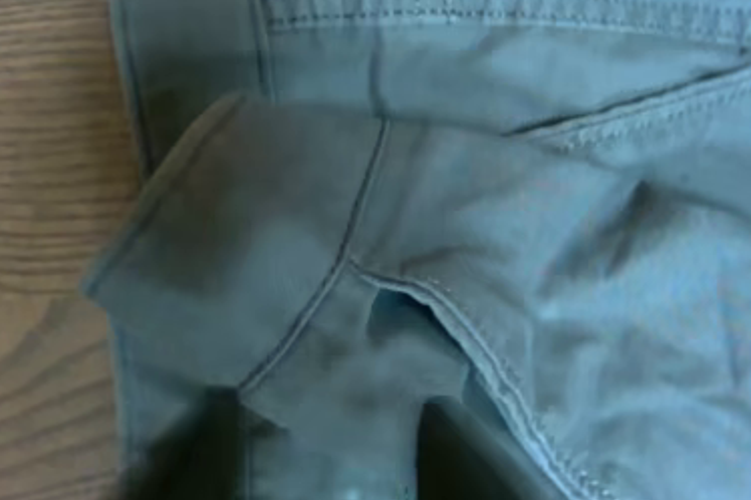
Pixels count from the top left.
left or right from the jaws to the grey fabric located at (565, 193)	Right
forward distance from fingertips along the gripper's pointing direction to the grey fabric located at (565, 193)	10.4 cm
